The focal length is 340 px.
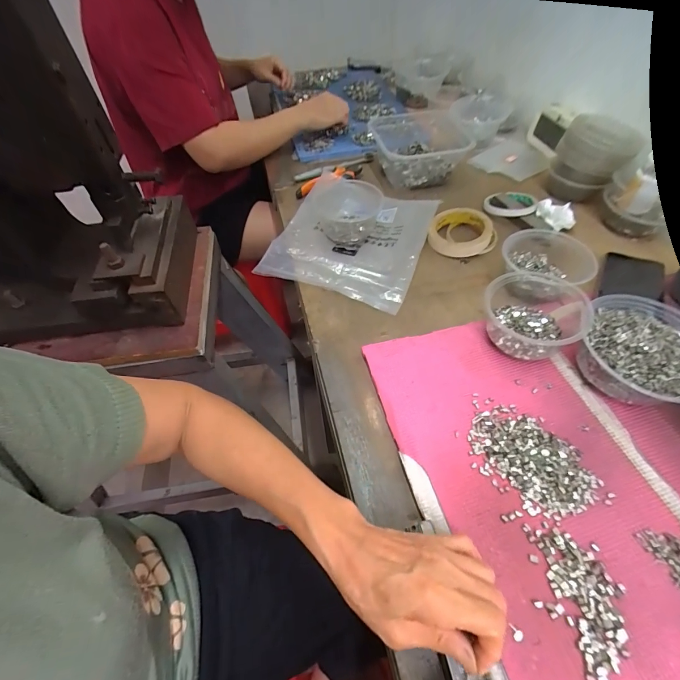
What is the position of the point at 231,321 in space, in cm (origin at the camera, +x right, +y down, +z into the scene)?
(-28.0, -4.8, 88.9)

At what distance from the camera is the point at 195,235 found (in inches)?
25.64

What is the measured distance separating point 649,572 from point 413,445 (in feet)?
0.714

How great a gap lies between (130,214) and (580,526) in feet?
2.085

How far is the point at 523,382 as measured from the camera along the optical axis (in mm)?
406

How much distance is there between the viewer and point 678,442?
0.360m

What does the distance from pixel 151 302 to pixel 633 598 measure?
607 millimetres

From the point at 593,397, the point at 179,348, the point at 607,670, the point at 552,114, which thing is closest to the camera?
the point at 607,670

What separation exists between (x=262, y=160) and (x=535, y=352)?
2.057 feet

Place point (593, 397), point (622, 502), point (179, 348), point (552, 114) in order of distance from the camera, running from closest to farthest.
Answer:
point (622, 502)
point (593, 397)
point (179, 348)
point (552, 114)

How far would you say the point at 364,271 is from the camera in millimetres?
536

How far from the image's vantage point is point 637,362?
35.2 cm

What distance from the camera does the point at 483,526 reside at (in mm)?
320

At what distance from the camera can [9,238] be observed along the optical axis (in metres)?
0.452

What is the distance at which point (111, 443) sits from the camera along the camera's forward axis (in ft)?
0.826

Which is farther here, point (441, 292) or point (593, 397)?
point (441, 292)

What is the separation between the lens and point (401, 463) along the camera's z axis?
14.16 inches

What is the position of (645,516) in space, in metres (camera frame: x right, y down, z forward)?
(0.284, 0.164, 0.320)

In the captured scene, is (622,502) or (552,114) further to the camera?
(552,114)

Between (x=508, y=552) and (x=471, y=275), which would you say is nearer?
(x=508, y=552)

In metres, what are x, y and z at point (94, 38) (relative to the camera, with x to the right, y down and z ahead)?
(-0.430, -0.528, 0.603)

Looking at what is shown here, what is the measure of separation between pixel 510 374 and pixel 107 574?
419 millimetres

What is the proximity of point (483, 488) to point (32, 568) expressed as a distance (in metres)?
0.346
